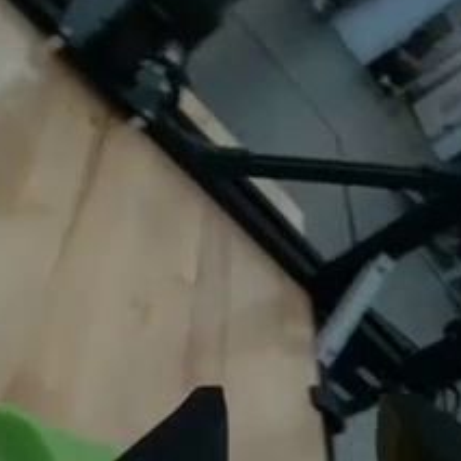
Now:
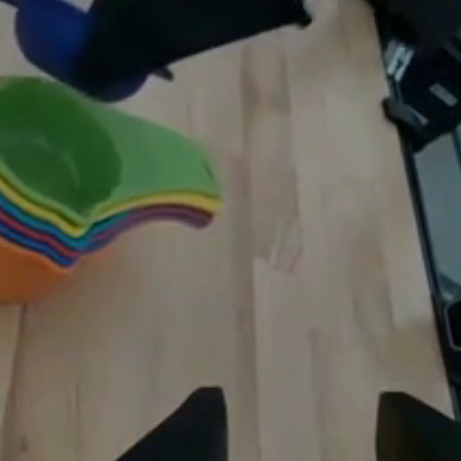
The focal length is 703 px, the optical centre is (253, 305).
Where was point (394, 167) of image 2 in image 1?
[315, 453]
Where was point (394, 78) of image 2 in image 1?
[324, 365]
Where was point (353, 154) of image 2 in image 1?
[277, 441]
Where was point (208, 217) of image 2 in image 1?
out of view
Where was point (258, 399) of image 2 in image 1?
out of view
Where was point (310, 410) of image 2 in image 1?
out of view
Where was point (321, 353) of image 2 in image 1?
out of view
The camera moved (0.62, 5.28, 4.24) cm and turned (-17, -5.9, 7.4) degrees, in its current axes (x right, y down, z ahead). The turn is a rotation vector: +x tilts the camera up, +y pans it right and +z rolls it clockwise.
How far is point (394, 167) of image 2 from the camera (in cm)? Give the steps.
In image 1: (315, 453)
Lens distortion: small
Corrected for the turn = (315, 453) rotated by (17, 5.9, -7.4) degrees = (393, 229)
Shift in y = 229 − 167 = 62 px
Pixels from centre = 229 − 305 = -76 px
Depth = (focal length × move down − pixels from centre × move ahead) ÷ shift = (703 × 5.28 − (-76) × 4.24) ÷ 62 = (3711.84 − (-322.24)) ÷ 62 = 4034.08 ÷ 62 = 65.1 cm
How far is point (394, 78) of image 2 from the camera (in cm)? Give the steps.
In image 1: (324, 365)
Lens distortion: small
Corrected for the turn = (324, 365) rotated by (17, 5.9, -7.4) degrees = (394, 139)
Shift in y = 139 − 78 = 61 px
Pixels from centre = 139 − 305 = -166 px
Depth = (focal length × move down − pixels from centre × move ahead) ÷ shift = (703 × 5.28 − (-166) × 4.24) ÷ 61 = (3711.84 − (-703.84)) ÷ 61 = 4415.68 ÷ 61 = 72.4 cm
